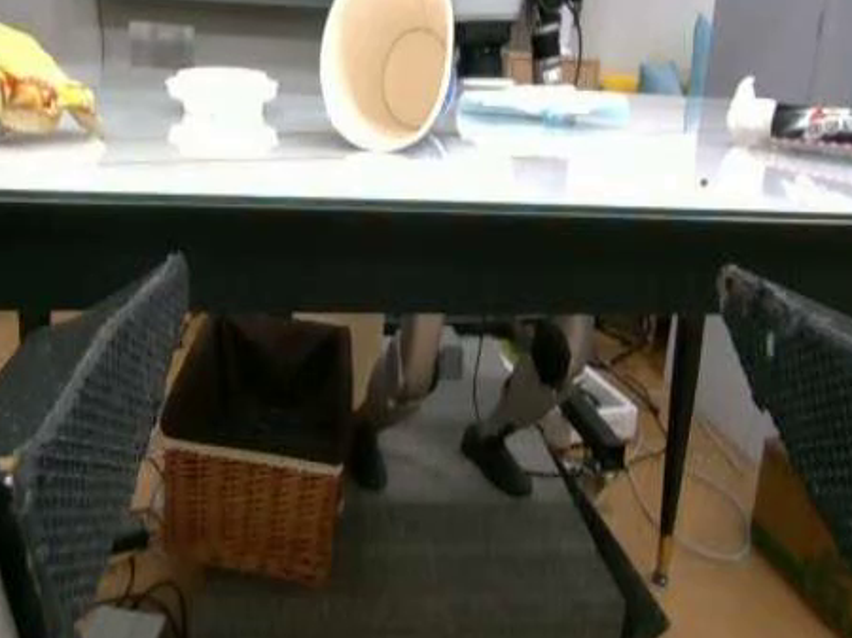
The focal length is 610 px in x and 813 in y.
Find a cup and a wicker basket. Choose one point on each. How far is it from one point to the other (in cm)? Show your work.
Cup: pixel (389, 50), depth ≈ 39.8 cm
Wicker basket: pixel (250, 474), depth ≈ 102.1 cm
Gap in the image plane ≈ 43.6 cm
Depth gap = 102.1 - 39.8 = 62.3 cm
Distance = √(gap in the image plane² + depth gap²) = √(43.6² + 62.3²) = 76.0 cm
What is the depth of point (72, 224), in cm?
26.8
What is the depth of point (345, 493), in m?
1.29
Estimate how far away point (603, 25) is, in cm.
256.1
